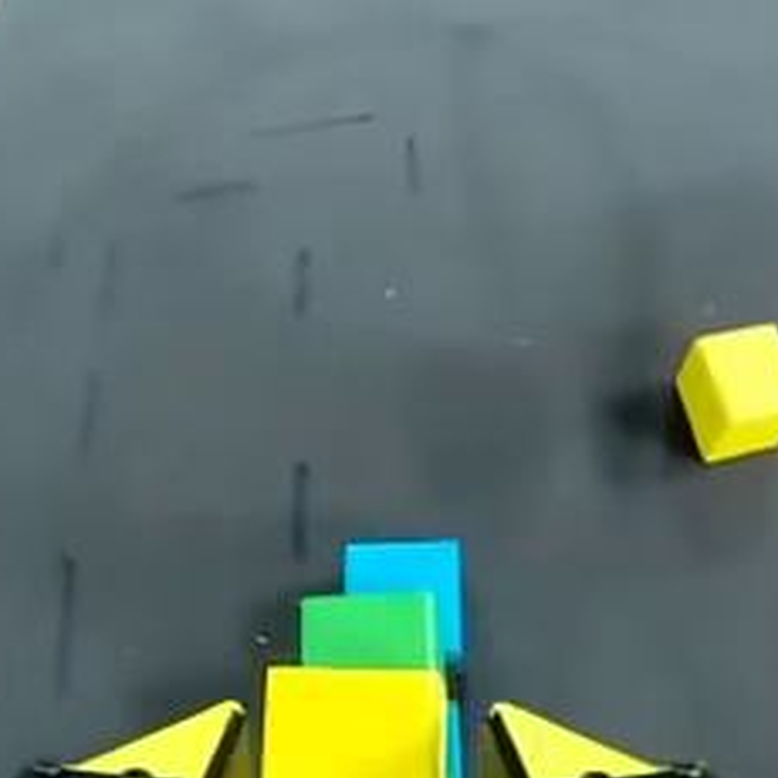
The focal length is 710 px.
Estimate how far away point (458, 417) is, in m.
0.23
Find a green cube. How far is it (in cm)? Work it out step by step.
Position in the image: (350, 630)
Opposite edges: (302, 630), (434, 630)
Size in the image = 434 − 302 = 132 px
True size ≈ 2.9 cm
Distance = focal length × true size / size in the image = 710 × 2.9 / 132 = 15.6 cm
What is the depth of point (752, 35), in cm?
29.6
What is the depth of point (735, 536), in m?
0.20
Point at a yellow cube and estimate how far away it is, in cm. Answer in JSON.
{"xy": [350, 735], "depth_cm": 11.5}
